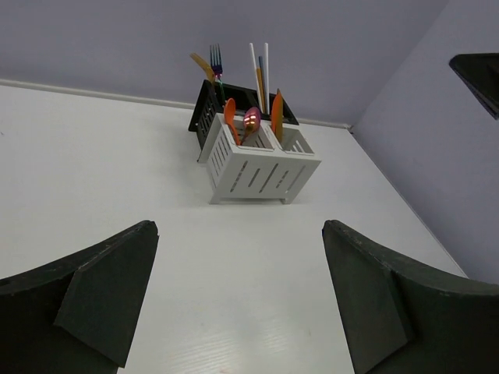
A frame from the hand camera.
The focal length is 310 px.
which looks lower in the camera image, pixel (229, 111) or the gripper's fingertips the gripper's fingertips
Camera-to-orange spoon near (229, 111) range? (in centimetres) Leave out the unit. 52.9
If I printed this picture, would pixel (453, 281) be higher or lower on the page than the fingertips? lower
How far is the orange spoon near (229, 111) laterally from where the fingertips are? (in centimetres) left 3.1
